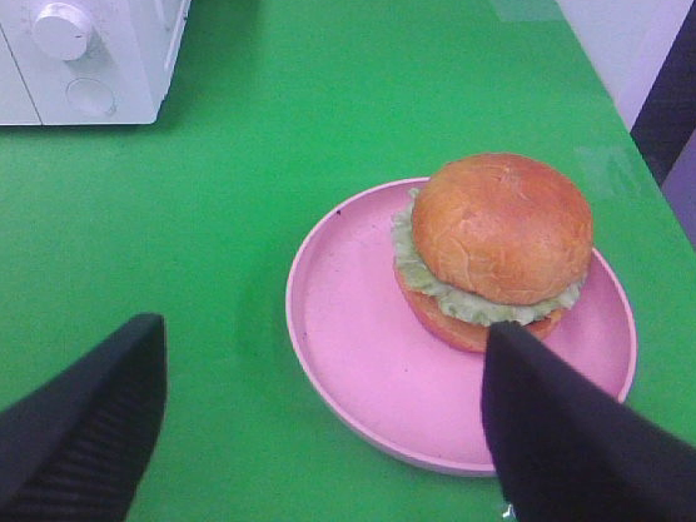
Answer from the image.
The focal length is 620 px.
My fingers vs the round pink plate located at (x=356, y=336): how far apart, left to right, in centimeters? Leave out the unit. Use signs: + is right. 2.0
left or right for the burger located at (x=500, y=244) right
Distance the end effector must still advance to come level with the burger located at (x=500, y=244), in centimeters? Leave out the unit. 19.8
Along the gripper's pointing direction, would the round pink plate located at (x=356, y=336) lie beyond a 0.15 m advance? Yes.
